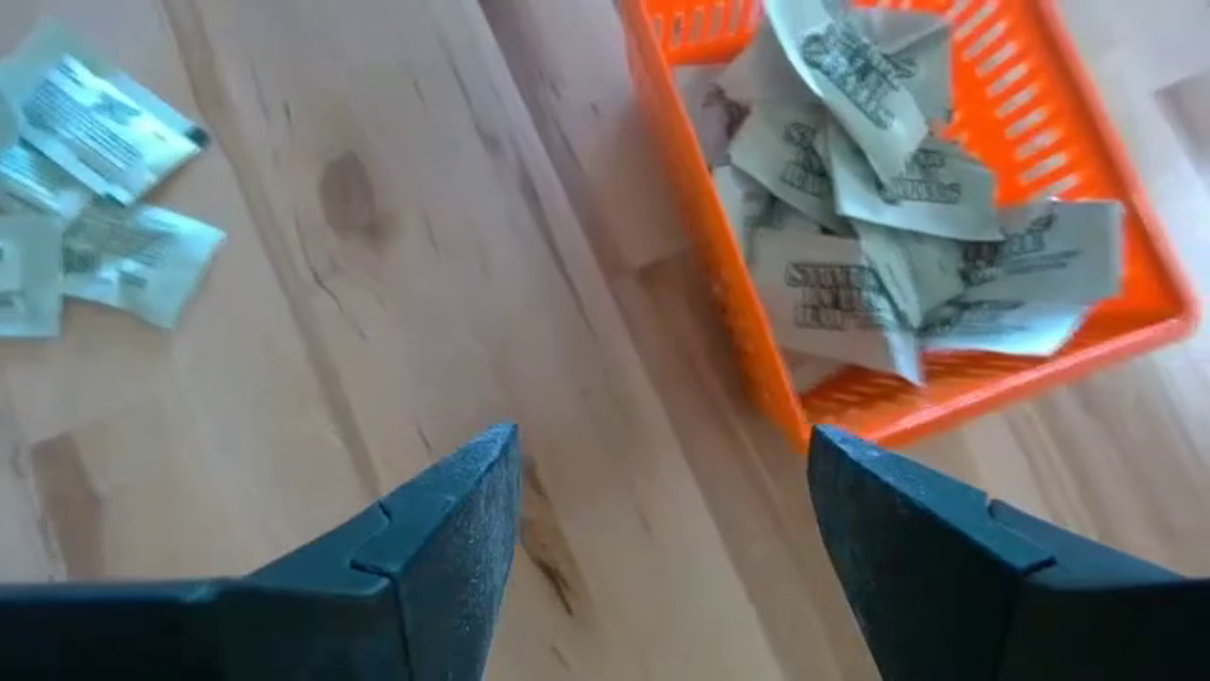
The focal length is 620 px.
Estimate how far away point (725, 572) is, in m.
0.190
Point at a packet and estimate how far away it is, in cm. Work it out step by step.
Location: (140, 248)
Edges: (67, 235), (199, 281)
Apparent size = sqrt((199 - 67)**2 + (281 - 235)**2) = 140 px
True size ~ 4.1 cm
Distance from the camera = focal length * true size / apparent size = 620 * 4.1 / 140 = 18.2 cm
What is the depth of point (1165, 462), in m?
0.208
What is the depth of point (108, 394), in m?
0.183
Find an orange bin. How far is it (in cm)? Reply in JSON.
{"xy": [1031, 123], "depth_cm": 17.6}
